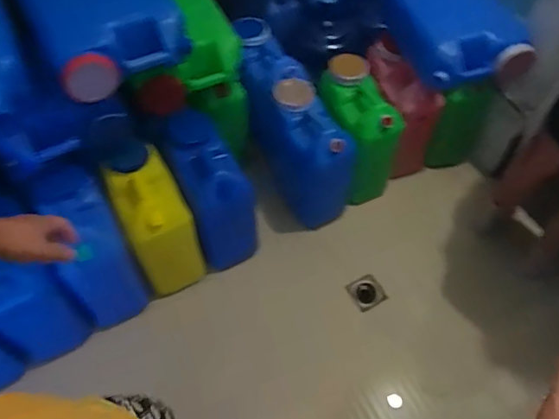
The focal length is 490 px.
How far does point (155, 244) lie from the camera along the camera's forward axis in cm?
138.4

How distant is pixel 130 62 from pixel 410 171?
110.9 centimetres

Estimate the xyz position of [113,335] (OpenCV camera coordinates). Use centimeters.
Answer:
(-51.6, 39.4, 157.4)

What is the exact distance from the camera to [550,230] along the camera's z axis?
1351mm

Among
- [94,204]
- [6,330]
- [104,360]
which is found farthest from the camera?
[104,360]

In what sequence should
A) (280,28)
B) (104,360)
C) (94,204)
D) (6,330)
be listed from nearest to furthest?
(6,330)
(94,204)
(104,360)
(280,28)

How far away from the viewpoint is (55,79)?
43.25 inches

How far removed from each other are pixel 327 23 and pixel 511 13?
0.59 meters

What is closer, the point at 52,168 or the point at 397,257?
the point at 52,168

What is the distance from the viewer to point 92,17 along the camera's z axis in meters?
1.17

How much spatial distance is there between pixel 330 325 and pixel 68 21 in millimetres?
1115

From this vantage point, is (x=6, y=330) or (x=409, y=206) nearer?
(x=6, y=330)

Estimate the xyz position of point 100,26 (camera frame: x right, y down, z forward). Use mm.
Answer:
(-410, -423, 1140)

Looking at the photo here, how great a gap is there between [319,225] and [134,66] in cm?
80.8

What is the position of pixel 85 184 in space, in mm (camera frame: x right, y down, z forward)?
(-499, -66, 1296)

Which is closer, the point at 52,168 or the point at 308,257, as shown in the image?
the point at 52,168

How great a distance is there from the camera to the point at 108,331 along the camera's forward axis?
157.5cm

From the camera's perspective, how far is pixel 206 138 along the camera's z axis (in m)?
1.39

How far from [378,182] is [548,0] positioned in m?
0.73

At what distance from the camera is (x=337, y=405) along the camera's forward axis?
1.48m

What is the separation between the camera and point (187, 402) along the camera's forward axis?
5.050 ft

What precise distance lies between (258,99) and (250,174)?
0.779 ft

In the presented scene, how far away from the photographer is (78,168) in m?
1.27
